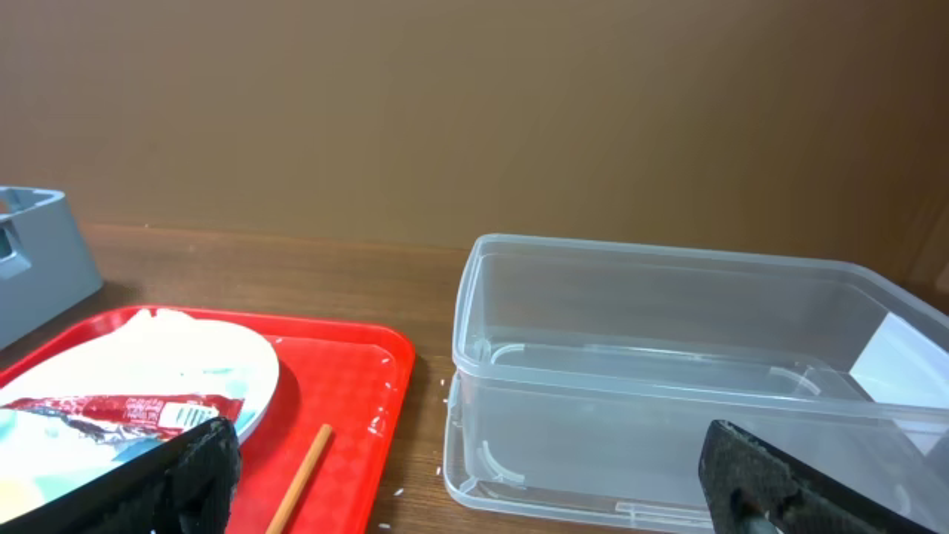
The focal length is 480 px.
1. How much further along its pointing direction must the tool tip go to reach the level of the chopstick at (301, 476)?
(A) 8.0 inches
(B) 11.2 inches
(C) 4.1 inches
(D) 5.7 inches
D
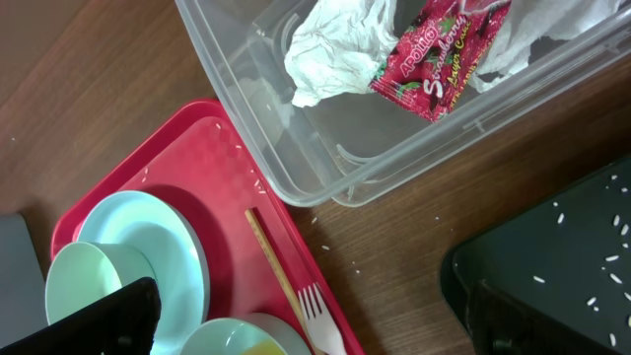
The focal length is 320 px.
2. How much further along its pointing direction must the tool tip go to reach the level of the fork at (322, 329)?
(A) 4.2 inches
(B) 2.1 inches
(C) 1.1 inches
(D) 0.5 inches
A
